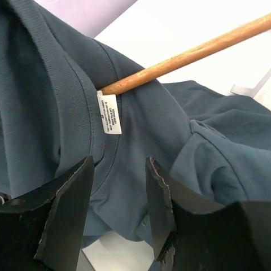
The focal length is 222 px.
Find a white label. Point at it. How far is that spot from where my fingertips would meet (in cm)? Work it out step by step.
Where the fingertips would meet: at (118, 163), depth: about 14.9 cm
White label: at (109, 112), depth: about 15.5 cm
Ahead = object depth - fingertip depth = 15.5 - 14.9 = 0.6 cm
Right of the fingertips: about -0.7 cm
Down from the fingertips: about -3.5 cm
Total distance = sqrt(ahead^2 + right^2 + down^2) = sqrt(0.6^2 + (-0.7)^2 + (-3.5)^2) = 3.6 cm
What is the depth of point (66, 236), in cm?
8.9
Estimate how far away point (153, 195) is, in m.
0.107
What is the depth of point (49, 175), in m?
0.157
